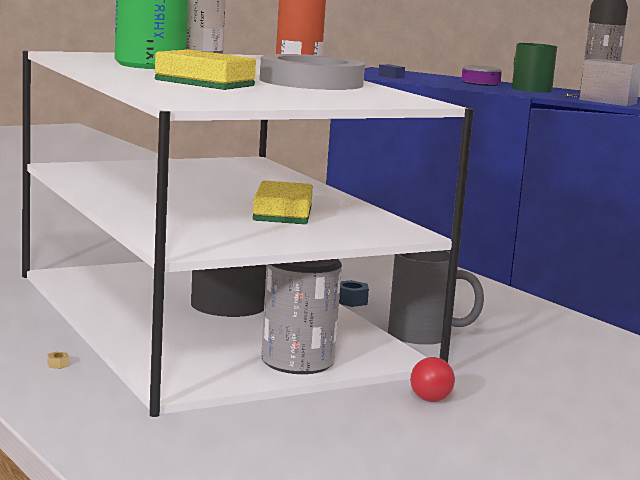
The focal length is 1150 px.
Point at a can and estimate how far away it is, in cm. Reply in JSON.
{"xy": [301, 315], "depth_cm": 110.8}
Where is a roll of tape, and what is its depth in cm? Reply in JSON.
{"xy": [312, 73], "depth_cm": 116.9}
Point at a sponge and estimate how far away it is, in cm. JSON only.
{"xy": [283, 202], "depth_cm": 116.2}
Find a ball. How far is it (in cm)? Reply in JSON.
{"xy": [432, 379], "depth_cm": 108.1}
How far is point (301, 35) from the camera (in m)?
1.28
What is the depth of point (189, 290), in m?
1.37
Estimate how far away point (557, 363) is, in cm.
123.2
